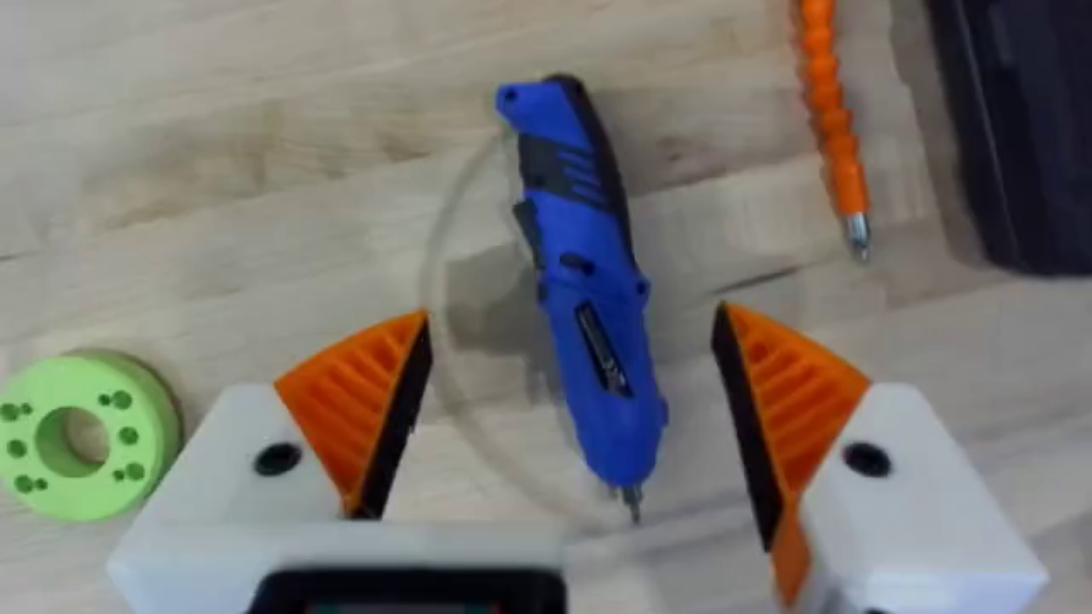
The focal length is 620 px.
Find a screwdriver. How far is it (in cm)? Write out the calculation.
Pixel: (582, 343)
Opposite edges: (537, 81), (642, 482)
Size in the image = √((642 − 537)² + (482 − 81)²) = 415 px
Real size ≈ 20.5 cm
Distance from the camera = focal length × real size ÷ size in the image = 620 × 20.5 ÷ 415 = 30.6 cm
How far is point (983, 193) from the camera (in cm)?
32.6
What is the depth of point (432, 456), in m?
0.35
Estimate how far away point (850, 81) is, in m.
0.33
